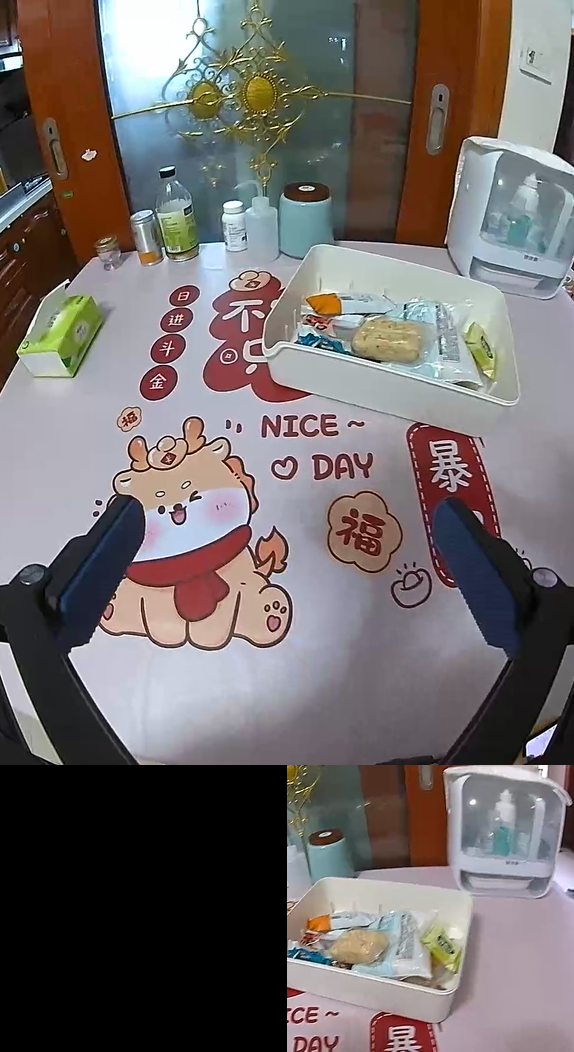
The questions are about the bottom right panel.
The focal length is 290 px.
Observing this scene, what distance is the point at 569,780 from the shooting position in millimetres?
2772

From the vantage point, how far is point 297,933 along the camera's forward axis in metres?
0.497

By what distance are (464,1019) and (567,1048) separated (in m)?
0.176

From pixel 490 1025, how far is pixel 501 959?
148 mm

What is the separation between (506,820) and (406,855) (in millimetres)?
325

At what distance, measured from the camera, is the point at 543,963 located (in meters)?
0.524

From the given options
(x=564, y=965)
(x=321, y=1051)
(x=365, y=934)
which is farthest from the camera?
(x=564, y=965)

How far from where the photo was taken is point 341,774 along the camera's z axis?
26.45 inches

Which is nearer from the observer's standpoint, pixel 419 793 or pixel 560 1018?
pixel 560 1018

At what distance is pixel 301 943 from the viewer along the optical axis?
0.458 meters

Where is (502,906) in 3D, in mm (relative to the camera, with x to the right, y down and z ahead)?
(171, -9, 668)

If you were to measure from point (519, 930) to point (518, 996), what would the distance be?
177mm

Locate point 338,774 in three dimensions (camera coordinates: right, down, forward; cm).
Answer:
(-21.2, -36.2, 67.1)

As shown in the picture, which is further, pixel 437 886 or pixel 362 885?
pixel 437 886

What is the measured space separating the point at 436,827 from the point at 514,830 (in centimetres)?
23.4

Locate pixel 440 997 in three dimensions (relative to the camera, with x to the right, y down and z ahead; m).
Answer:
(0.014, 0.110, 0.351)

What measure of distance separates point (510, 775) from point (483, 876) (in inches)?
9.56

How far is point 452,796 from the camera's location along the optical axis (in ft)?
1.910

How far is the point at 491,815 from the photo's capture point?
2.005 ft

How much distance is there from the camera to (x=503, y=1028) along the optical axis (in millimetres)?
402

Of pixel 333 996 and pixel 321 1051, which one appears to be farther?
pixel 333 996

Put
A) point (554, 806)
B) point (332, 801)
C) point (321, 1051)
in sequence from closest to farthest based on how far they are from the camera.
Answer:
point (321, 1051) → point (554, 806) → point (332, 801)

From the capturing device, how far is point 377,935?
1.475 feet
